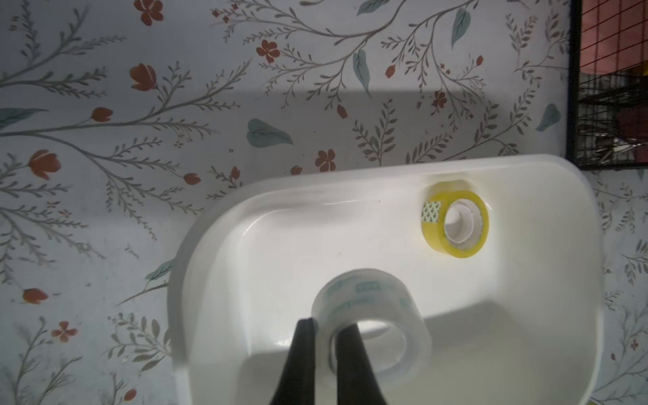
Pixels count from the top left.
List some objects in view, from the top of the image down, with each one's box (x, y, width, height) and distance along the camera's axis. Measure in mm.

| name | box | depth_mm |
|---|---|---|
| white plastic bin | [169, 155, 434, 250] | 189 |
| yellow tape roll | [422, 191, 67, 67] | 178 |

